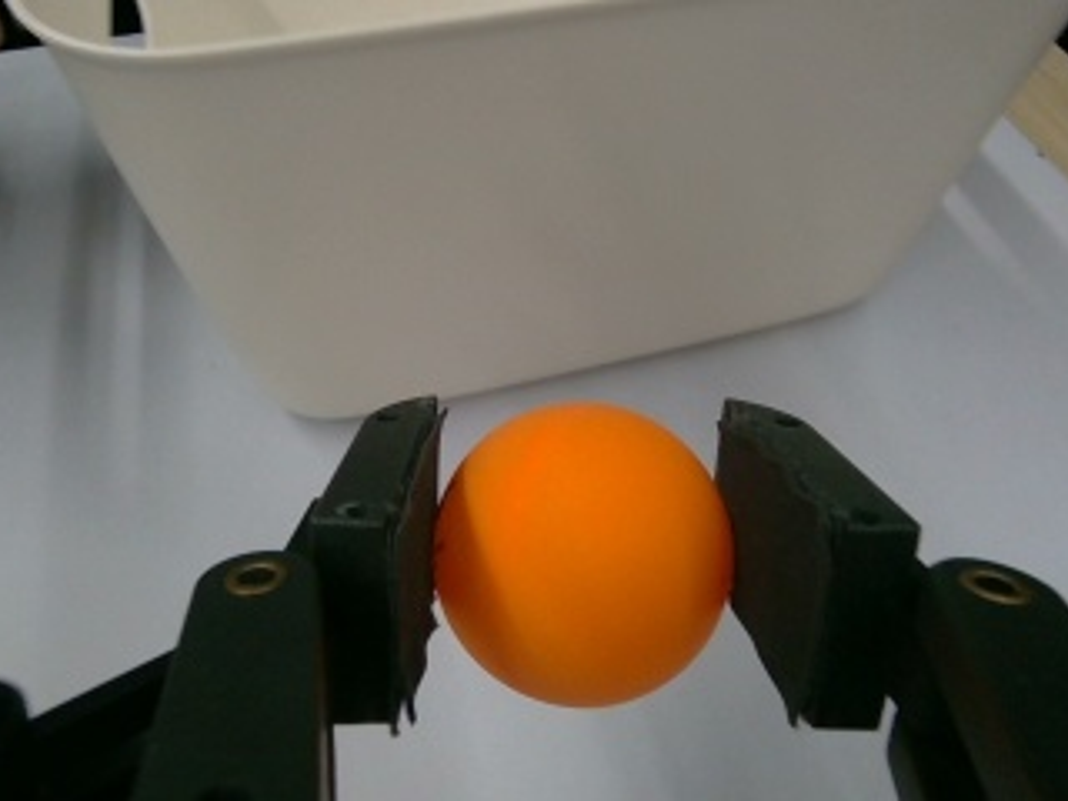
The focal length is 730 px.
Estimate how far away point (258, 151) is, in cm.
15.0
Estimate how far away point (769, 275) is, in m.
0.238
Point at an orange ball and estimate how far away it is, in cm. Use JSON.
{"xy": [579, 552], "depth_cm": 8.2}
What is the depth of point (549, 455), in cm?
8.8
